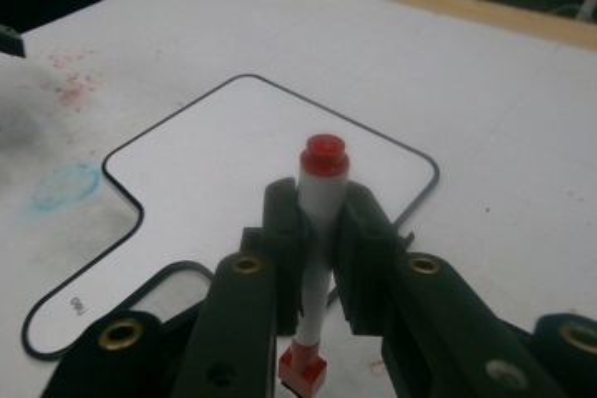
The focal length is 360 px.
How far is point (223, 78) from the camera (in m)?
0.342
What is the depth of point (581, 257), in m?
0.197
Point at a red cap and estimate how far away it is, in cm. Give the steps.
Position in the image: (322, 158)
Edges: (300, 155), (347, 155)
Apparent size = 347 − 300 = 47 px
Actual size ≈ 1.1 cm
Depth = focal length × actual size ÷ apparent size = 360 × 1.1 ÷ 47 = 8.4 cm
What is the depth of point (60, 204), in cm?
25.7
